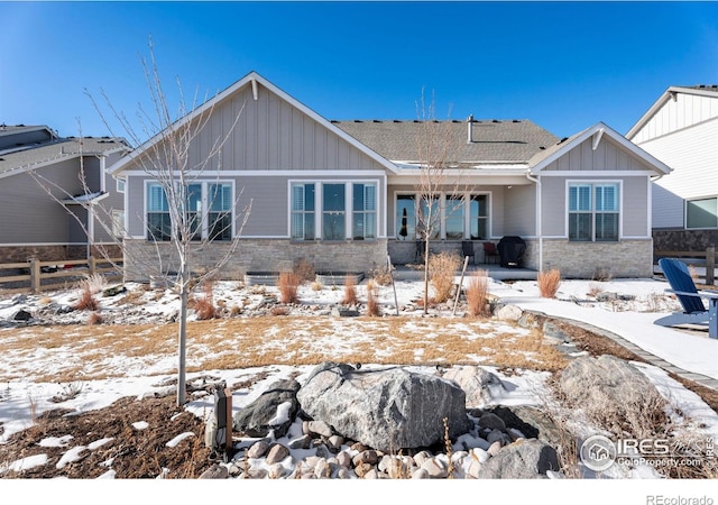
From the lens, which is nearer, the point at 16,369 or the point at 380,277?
the point at 16,369

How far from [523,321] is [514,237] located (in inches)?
277

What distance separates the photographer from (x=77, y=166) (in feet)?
57.4

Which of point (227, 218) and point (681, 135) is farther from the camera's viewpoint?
point (681, 135)

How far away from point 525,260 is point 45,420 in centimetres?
1275

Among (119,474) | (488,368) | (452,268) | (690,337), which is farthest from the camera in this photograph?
(452,268)

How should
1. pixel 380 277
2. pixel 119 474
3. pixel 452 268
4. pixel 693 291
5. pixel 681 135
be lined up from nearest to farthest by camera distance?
pixel 119 474 < pixel 693 291 < pixel 452 268 < pixel 380 277 < pixel 681 135

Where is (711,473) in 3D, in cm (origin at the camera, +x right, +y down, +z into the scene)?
(241, 151, 214)

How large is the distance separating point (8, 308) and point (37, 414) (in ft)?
25.2

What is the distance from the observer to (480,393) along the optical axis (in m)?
3.08

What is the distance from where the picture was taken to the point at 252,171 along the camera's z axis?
10328mm

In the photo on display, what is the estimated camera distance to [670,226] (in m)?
14.6

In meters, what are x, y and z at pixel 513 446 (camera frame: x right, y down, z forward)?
(1.10, 1.38, 2.23)

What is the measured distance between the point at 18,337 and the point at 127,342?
7.72 ft

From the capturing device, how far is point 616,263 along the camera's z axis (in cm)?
1066

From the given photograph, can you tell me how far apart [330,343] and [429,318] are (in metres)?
2.39

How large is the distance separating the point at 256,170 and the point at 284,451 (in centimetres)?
949

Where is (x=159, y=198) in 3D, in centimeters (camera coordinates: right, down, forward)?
(-659, -180, 1034)

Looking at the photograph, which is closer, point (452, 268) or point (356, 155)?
point (452, 268)

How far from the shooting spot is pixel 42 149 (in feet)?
60.0

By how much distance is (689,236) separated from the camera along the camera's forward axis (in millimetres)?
13773

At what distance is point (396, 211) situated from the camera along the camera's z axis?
13.1 metres

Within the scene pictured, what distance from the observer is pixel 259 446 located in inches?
91.8
